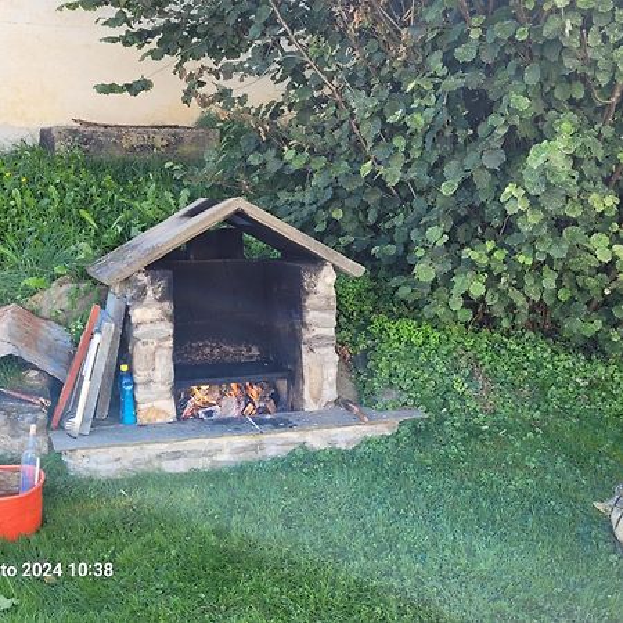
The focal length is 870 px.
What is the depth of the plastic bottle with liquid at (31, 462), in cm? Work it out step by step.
Opposite edges: (31, 424), (29, 491)
Physical size ≈ 35.1 cm
Apparent size = √((31 - 29)² + (491 - 424)²) = 67 px
Distance = focal length × physical size / apparent size = 870 × 35.1 / 67 = 455.8 cm
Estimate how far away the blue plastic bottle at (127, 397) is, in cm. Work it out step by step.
Opposite edges: (126, 363), (128, 424)
Physical size ≈ 38.9 cm
Apparent size = √((128 - 126)² + (424 - 363)²) = 61 px
Distance = focal length × physical size / apparent size = 870 × 38.9 / 61 = 554.8 cm
